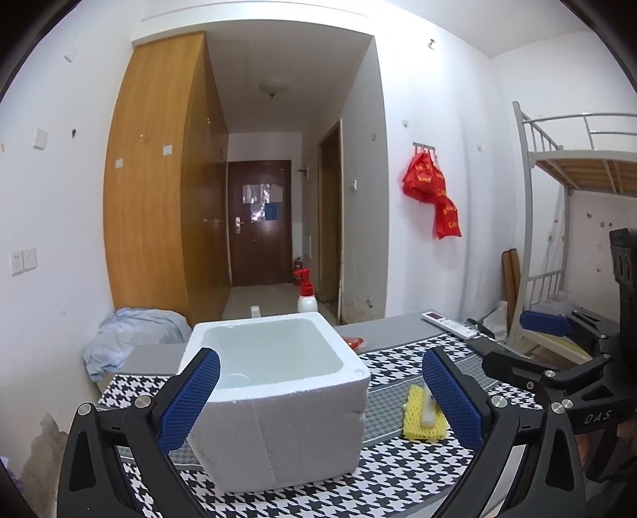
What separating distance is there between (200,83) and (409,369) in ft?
6.792

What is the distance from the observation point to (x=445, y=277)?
1691mm

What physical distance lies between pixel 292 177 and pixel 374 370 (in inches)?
149.07

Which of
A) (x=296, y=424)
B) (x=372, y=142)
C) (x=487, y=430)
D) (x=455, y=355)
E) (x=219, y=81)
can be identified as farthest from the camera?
(x=219, y=81)

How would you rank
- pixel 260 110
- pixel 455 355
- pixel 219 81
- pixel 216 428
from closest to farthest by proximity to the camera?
pixel 216 428, pixel 455 355, pixel 219 81, pixel 260 110

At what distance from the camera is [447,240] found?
162.6 centimetres

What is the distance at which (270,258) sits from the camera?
3.936m

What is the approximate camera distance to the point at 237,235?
371.6 centimetres

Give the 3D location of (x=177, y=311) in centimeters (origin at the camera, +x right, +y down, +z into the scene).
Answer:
(-89.5, 21.8, 134.1)

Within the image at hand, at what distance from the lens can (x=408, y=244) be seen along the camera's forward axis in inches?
60.47

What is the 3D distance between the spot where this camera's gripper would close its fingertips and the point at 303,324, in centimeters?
20.9

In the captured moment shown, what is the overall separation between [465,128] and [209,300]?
2.660 metres

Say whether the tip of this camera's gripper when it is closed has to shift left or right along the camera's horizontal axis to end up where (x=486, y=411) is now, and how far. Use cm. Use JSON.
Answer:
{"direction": "right", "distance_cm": 5.6}

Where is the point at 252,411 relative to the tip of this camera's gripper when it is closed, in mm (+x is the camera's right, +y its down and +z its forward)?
(-54, 74, 41)

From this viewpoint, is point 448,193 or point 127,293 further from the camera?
point 448,193

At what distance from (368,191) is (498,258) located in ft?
4.623

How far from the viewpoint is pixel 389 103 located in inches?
50.92

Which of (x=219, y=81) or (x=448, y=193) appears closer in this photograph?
(x=448, y=193)

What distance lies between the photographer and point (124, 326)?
3.463 ft

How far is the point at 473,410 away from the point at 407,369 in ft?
1.434

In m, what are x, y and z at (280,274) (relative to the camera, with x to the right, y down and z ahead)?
(-0.666, -0.043, 4.039)

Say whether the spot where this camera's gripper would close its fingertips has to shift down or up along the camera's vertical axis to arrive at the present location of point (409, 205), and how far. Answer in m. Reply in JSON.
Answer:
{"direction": "up", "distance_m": 0.503}

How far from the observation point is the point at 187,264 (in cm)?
138.9

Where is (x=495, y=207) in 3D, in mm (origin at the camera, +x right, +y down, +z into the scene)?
(1567, -619, 1727)

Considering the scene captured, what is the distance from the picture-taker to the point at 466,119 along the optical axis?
1.468 meters

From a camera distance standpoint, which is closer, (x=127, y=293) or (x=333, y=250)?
(x=127, y=293)

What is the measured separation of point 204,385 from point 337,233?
2783mm
